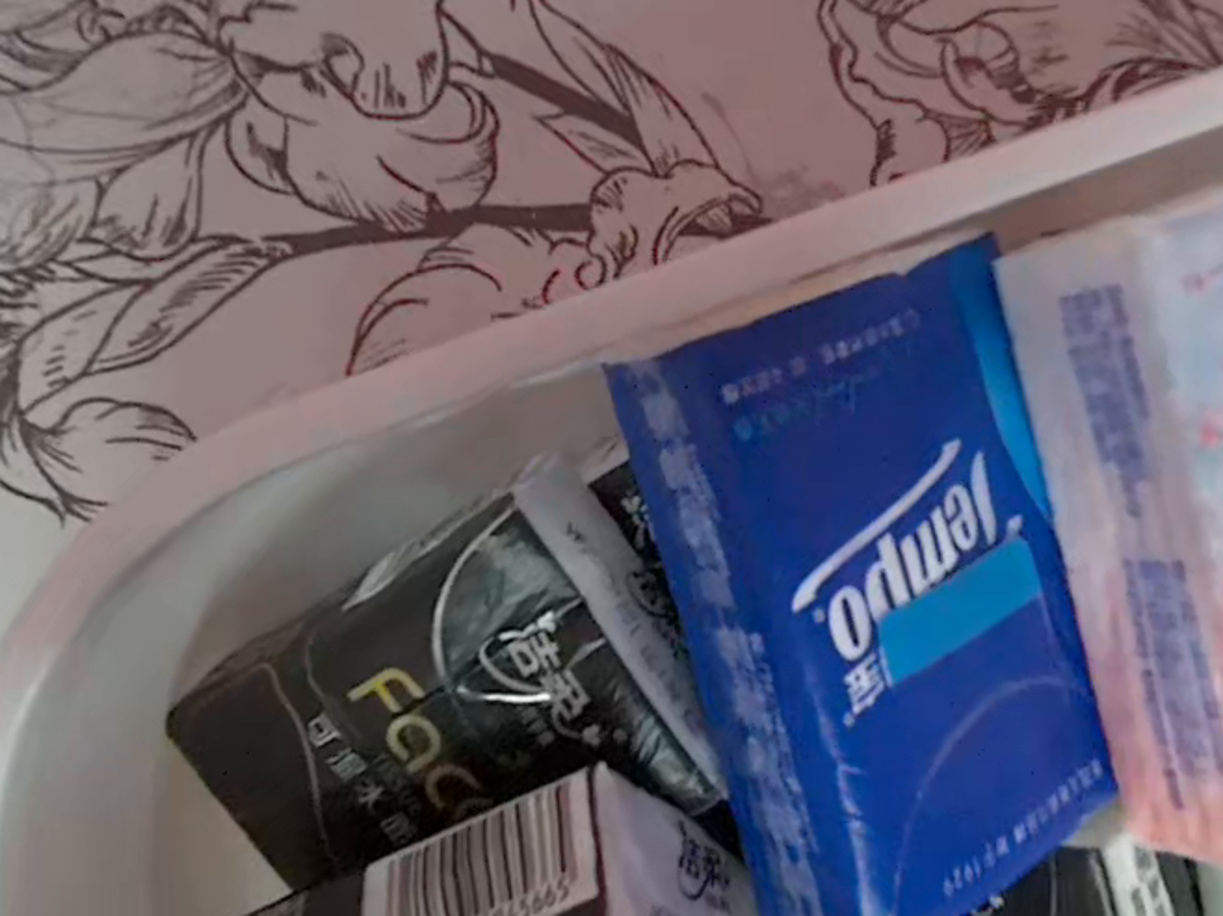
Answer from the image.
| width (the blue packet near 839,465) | 4.7 cm. |
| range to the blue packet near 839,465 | 14.1 cm. |
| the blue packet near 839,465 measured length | 6.9 cm. |
